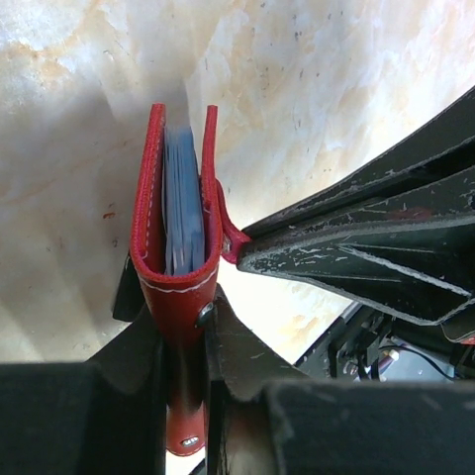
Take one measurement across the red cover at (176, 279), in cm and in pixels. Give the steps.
Physical size ~ 1.7 cm
Edge pixels: (139, 278), (215, 281)
Size in pixels = sqrt((215 - 139)**2 + (281 - 278)**2) = 76 px
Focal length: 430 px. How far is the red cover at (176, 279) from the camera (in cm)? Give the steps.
Depth = focal length * physical size / size in pixels = 430 * 1.7 / 76 = 9.6 cm
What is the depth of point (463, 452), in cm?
2.9
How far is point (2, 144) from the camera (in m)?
0.123
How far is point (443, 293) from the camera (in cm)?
15.6
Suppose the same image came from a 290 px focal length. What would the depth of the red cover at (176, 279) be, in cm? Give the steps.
Depth = focal length * physical size / size in pixels = 290 * 1.7 / 76 = 6.5 cm
